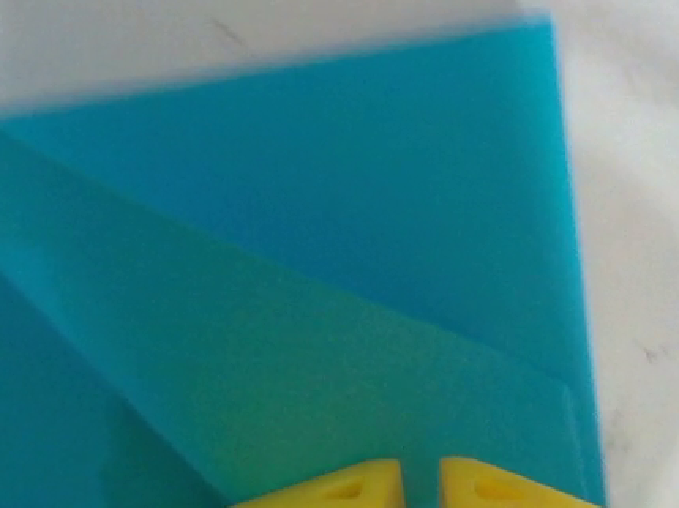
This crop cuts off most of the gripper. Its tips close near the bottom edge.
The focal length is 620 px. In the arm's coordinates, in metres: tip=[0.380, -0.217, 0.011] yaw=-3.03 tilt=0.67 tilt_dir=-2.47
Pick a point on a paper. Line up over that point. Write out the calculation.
Paper: at (305, 237)
Where the gripper would land: (417, 489)
Error right in the image ≈ -0.018 m
Error up in the image ≈ 0.039 m
Image right, in the arm's axes = (cos(yaw), sin(yaw)) = (cos(-3.03), sin(-3.03)) = (-0.994, -0.111)
Image up, in the arm's axes = (-sin(yaw), cos(yaw)) = (0.111, -0.994)
Move = error right · image right + error up · image up = -0.018 · (-0.994, -0.111) + 0.039 · (0.111, -0.994) = (0.022, -0.037) m
Goal = tip + move = (0.380, -0.217) + (0.022, -0.037) = (0.402, -0.254) m
Distance to move = √(0.022² + (-0.037)²) = 0.043 m
Lined up already (within 0.02 m)? 0.043 ≥ 0.02, so no
